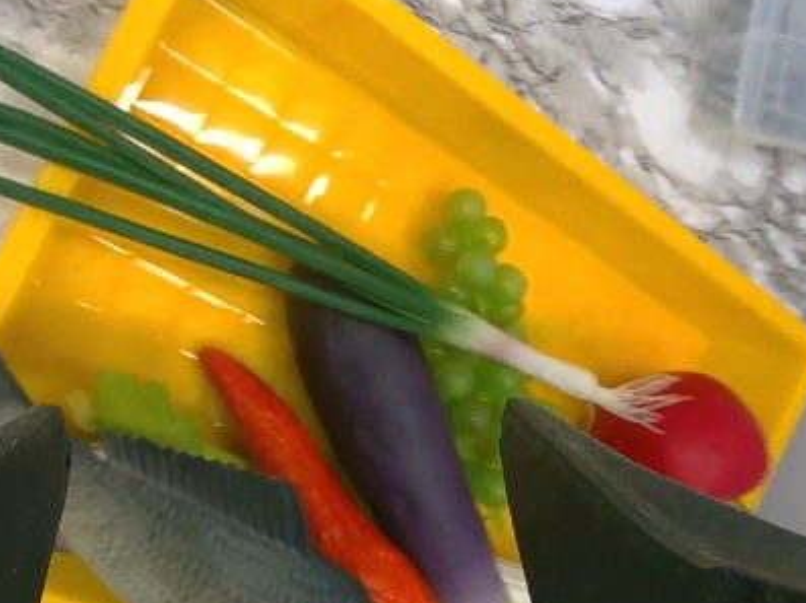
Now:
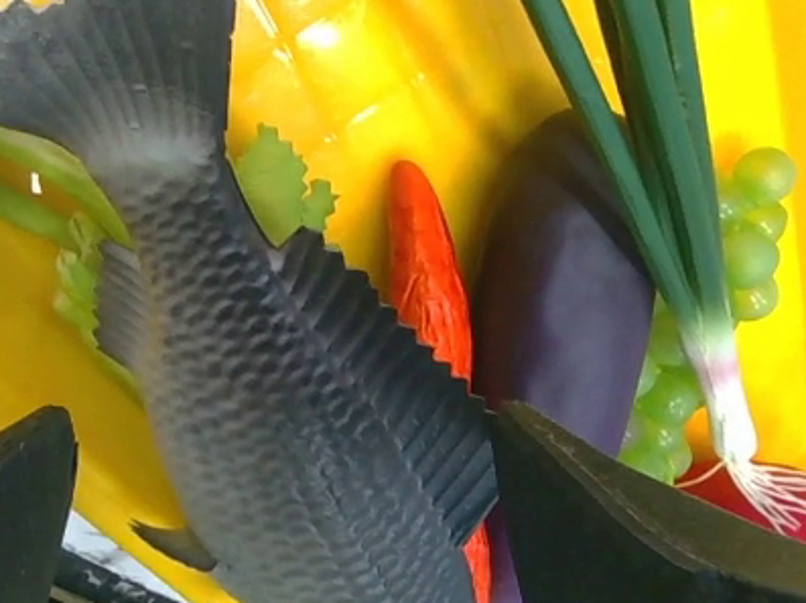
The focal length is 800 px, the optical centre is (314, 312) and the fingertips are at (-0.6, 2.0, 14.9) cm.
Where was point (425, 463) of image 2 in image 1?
[247, 520]
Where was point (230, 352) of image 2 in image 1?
[102, 514]
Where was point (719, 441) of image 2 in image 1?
[560, 388]
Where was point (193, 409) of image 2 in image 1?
[105, 555]
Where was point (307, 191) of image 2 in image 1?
[143, 393]
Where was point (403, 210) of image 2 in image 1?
[215, 376]
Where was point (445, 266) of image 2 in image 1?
[258, 394]
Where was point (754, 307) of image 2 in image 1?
[512, 291]
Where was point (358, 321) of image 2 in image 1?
[157, 462]
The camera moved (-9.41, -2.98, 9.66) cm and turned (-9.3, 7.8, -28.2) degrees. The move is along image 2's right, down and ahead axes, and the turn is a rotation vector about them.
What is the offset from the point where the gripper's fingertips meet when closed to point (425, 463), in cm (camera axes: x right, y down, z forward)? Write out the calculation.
Same point in image 1: (247, 520)
Lens distortion: small
Corrected for the turn = (247, 520) rotated by (9.3, -7.8, 28.2) degrees = (82, 312)
Shift in x = 82 − 425 = -343 px
Pixels from centre = 82 − 314 = -232 px
Depth = (focal length × move right − pixels from centre × move ahead) ÷ shift = (800 × (-9.41) − (-232) × 9.66) ÷ (-343) = (-7528 − (-2241.12)) ÷ (-343) = -5286.88 ÷ (-343) = 15.4 cm
Right of the camera = (x − centre x) × depth ÷ focal length = (425 − 314) × 15.4 ÷ 800 = 2.1 cm
Down from the camera = (y − centre y) × depth ÷ focal length = (463 − 312) × 15.4 ÷ 800 = 2.9 cm
Offset = (right, down, depth) − fingertips = (2.1, 2.9, 15.4) − (-0.6, 2.0, 14.9) = (2.7, 0.9, 0.5) cm
If I closed now, would that point be between the fingertips? maybe
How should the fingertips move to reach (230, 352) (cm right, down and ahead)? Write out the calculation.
Same point in image 1: (102, 514)
Lens distortion: small
Corrected for the turn = (102, 514) rotated by (9.3, -7.8, 28.2) degrees = (-54, 238)
Shift in x = -54 − 230 = -284 px
Pixels from centre = -54 − 314 = -368 px
Depth = (focal length × move right − pixels from centre × move ahead) ÷ shift = (800 × (-9.41) − (-368) × 9.66) ÷ (-284) = (-7528 − (-3554.88)) ÷ (-284) = -3973.12 ÷ (-284) = 14.0 cm
Right of the camera = (x − centre x) × depth ÷ focal length = (230 − 314) × 14.0 ÷ 800 = -1.5 cm
Down from the camera = (y − centre y) × depth ÷ focal length = (352 − 312) × 14.0 ÷ 800 = 0.7 cm
Offset = (right, down, depth) − fingertips = (-1.5, 0.7, 14.0) − (-0.6, 2.0, 14.9) = (-0.9, -1.3, -0.9) cm
If I closed now, would that point be between the fingertips? maybe
